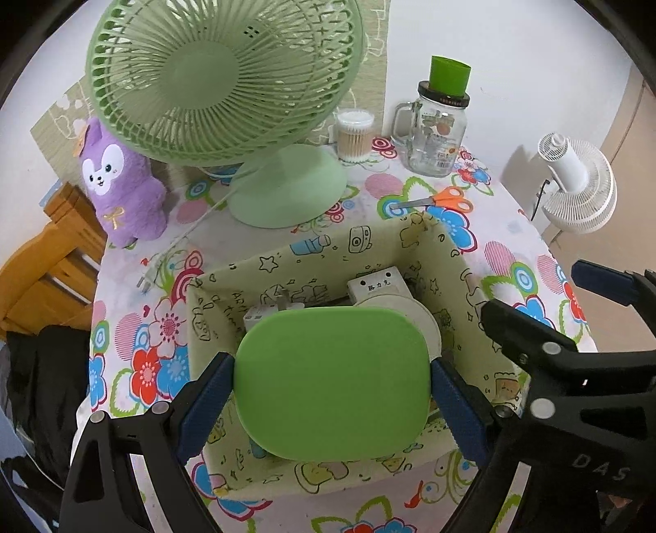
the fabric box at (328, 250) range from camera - 18cm
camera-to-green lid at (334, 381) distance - 10cm
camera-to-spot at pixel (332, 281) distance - 21cm
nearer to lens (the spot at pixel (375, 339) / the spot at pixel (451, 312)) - the spot at pixel (375, 339)
